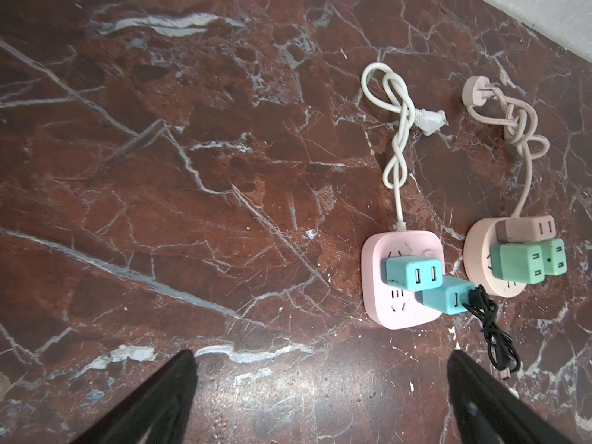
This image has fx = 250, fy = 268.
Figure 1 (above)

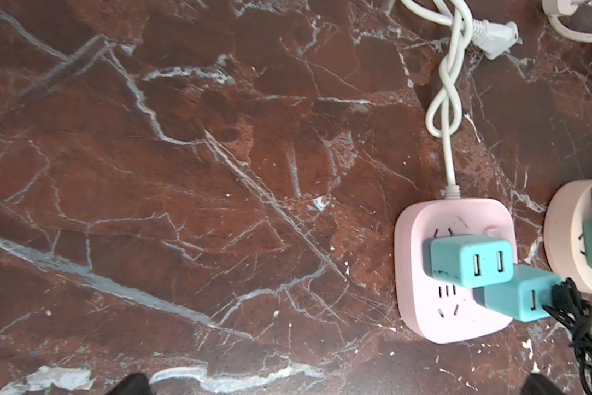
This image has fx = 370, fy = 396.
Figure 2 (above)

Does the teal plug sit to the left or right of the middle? Right
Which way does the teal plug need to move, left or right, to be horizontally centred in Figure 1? Left
